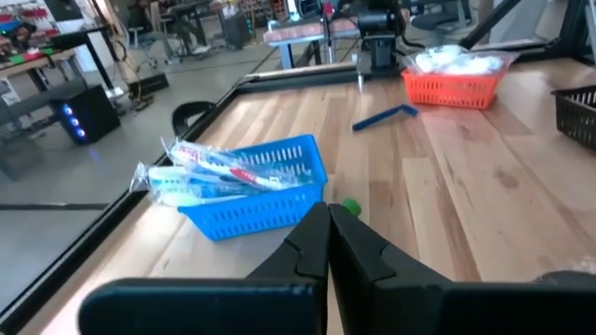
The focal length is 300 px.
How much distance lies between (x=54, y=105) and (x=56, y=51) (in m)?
0.622

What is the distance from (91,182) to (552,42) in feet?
9.294

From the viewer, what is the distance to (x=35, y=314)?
29.8 cm

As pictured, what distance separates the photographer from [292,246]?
72mm

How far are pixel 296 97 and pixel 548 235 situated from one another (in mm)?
548

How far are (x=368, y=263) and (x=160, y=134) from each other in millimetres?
3283

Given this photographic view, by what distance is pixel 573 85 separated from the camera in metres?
0.517

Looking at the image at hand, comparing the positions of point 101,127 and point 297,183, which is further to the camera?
point 101,127

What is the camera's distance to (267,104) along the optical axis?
699 mm

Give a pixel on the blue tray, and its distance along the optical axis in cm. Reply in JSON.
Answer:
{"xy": [265, 201], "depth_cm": 31.5}

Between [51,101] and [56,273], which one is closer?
[56,273]

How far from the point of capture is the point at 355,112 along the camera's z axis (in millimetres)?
577

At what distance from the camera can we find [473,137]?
0.431 m

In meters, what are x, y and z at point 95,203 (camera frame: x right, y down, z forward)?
(-1.442, 0.234, 2.109)

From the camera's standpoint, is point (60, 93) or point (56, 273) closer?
point (56, 273)

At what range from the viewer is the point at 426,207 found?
32.9cm

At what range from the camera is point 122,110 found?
3.747 metres

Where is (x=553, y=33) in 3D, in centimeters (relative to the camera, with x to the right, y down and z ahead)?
(56.3, -30.2, 66.3)
